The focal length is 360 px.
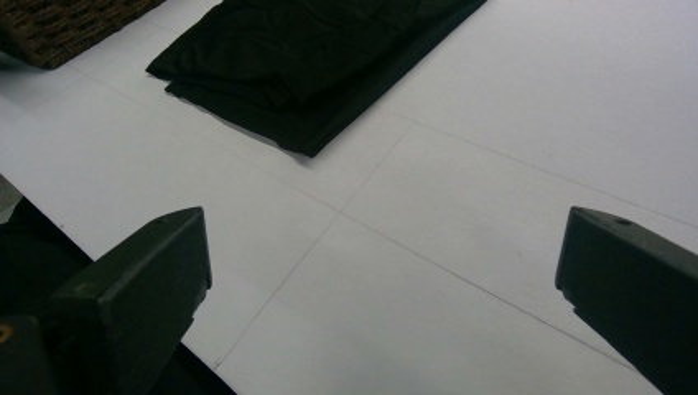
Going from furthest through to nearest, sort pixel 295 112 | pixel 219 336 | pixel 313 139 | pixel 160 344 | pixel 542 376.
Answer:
pixel 295 112 > pixel 313 139 > pixel 219 336 > pixel 542 376 > pixel 160 344

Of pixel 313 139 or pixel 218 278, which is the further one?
pixel 313 139

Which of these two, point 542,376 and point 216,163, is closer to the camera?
point 542,376

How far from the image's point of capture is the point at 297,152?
24.9cm

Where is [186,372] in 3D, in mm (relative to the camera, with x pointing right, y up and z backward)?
(-80, -88, -177)

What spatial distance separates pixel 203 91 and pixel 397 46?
0.546 feet

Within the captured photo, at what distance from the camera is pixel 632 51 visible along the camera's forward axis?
11.40 inches

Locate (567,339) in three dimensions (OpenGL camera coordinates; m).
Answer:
(0.104, -0.068, -0.170)

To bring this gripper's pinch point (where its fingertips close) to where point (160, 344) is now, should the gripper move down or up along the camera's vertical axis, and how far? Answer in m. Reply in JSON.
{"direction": "down", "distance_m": 0.022}

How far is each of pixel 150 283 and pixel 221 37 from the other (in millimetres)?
322

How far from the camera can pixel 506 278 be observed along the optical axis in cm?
19.0

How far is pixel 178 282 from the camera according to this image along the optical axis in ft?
0.253

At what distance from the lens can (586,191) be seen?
0.217 meters

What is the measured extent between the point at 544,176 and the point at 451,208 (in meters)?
0.064

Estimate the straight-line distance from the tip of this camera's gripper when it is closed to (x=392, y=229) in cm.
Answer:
10.3

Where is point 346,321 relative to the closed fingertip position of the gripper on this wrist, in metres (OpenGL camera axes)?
(-0.010, -0.058, -0.072)

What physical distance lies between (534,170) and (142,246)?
0.227m

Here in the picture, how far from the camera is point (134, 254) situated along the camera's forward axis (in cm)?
6.8

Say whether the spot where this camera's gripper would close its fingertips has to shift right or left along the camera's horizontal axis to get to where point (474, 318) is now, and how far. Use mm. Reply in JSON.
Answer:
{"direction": "right", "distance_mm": 55}

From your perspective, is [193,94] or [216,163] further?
[193,94]

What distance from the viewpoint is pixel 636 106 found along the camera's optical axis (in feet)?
0.836

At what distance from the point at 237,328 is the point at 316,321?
42mm

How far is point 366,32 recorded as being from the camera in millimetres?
302

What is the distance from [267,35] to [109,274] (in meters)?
0.304

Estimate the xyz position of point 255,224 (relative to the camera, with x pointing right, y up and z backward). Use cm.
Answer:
(-5.8, -1.7, -22.4)

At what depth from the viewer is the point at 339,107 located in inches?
10.42

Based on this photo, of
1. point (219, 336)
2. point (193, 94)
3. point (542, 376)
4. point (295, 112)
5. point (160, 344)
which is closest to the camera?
point (160, 344)
